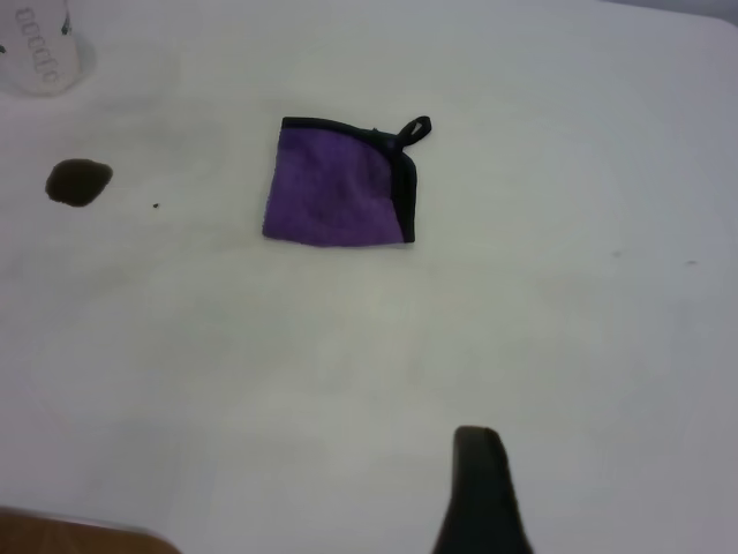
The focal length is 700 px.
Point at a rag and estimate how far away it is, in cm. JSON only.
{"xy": [341, 185], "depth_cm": 57.2}
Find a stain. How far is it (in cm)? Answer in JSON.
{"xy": [77, 182], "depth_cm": 58.0}
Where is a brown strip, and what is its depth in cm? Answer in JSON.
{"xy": [69, 537], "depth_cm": 43.9}
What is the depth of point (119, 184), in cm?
58.2
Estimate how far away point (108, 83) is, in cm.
63.9
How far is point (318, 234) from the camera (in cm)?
56.1
